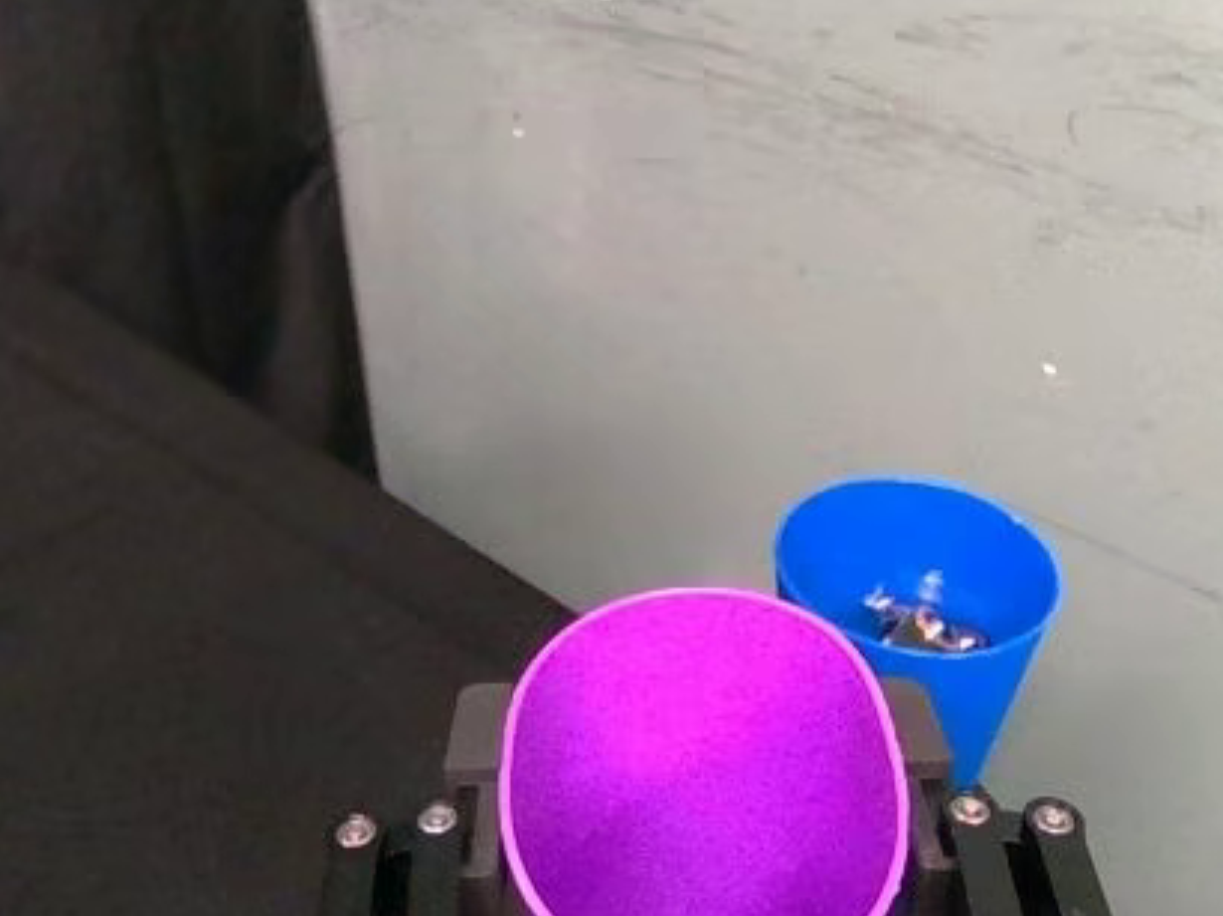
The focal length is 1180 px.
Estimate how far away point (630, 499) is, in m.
0.891
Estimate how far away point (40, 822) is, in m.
0.408
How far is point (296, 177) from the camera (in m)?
0.972
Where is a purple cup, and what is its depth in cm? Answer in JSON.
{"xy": [705, 780], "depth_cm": 16.9}
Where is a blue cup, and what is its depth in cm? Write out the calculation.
Location: (938, 544)
Edge pixels: (836, 486), (1020, 686)
Apparent size = √((1020 − 836)² + (686 − 486)²) = 272 px
Physical size ≈ 6.4 cm
Distance from the camera = focal length × physical size ÷ apparent size = 1180 × 6.4 ÷ 272 = 27.8 cm
